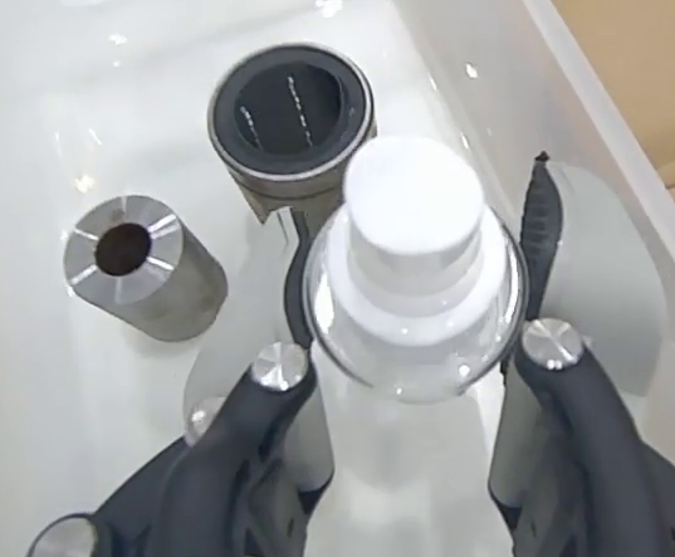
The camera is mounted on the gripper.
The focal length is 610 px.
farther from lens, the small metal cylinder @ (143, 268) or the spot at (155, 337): The spot at (155, 337).
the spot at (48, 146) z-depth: 281 millimeters.
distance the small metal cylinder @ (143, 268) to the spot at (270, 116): 64 millimeters.
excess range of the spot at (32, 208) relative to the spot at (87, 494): 38 millimeters.
